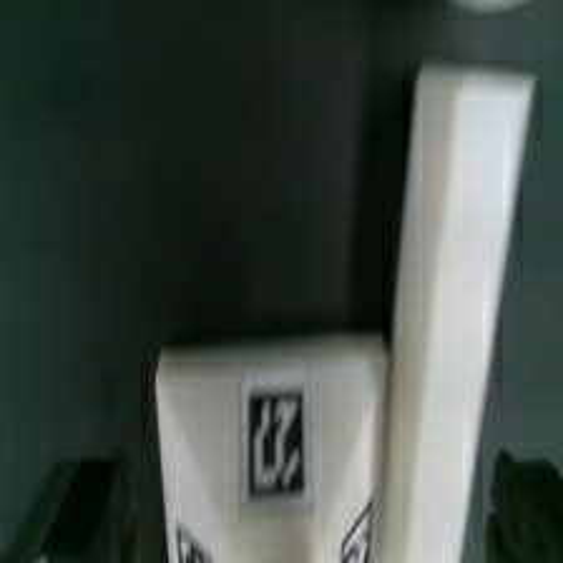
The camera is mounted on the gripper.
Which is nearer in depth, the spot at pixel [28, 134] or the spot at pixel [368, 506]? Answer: It's the spot at pixel [28, 134].
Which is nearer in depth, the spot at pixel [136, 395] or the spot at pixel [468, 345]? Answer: It's the spot at pixel [468, 345].
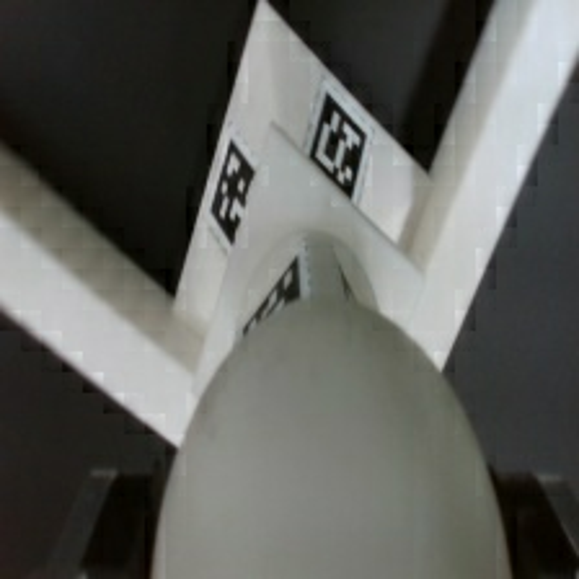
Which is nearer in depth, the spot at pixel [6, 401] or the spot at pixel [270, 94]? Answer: It's the spot at pixel [270, 94].
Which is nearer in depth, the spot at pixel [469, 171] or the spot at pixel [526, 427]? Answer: It's the spot at pixel [469, 171].
